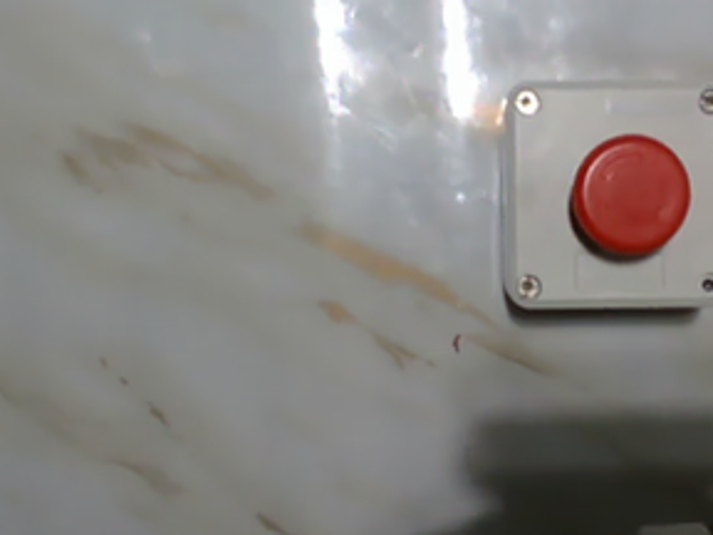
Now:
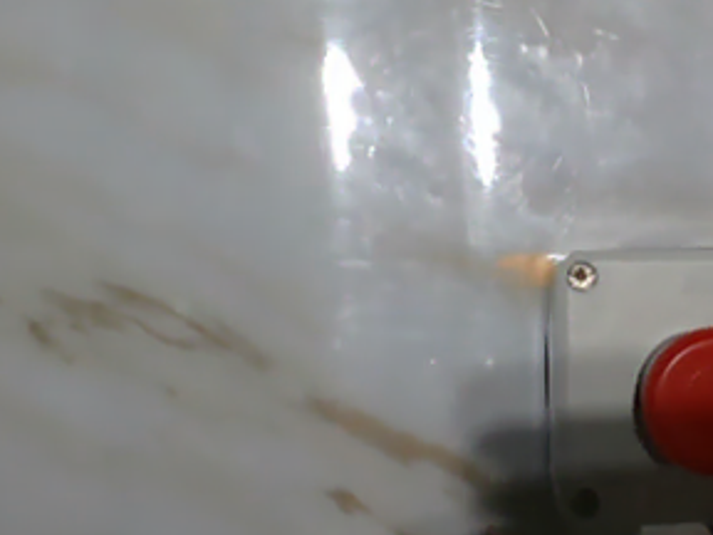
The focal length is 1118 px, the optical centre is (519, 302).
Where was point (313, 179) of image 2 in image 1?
[303, 38]
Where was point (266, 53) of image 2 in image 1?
out of view
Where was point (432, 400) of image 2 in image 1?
[406, 227]
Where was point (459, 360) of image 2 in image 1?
[429, 193]
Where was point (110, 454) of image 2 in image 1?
[134, 270]
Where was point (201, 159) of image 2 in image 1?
[209, 19]
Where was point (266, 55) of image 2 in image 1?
out of view
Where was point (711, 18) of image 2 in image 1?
out of view
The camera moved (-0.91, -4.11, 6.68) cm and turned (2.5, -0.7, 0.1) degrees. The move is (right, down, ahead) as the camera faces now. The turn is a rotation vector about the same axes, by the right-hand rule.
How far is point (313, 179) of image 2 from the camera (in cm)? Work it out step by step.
Match in image 1: (303, 38)
Lens distortion: small
Corrected for the turn = (303, 38) rotated by (-2.5, 0.7, -0.1) degrees = (319, 90)
Parallax in y = 90 − 179 = -89 px
Pixels from centre = 90 − 302 = -212 px
Depth = (focal length × move down − pixels from centre × move ahead) ÷ parallax = (1118 × (-4.11) − (-212) × 6.68) ÷ (-89) = (-4594.98 − (-1416.16)) ÷ (-89) = -3178.82 ÷ (-89) = 35.7 cm
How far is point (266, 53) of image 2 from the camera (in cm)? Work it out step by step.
Match in image 1: out of view, so can't triangulate
Depth by eye ≈ 35.0 cm
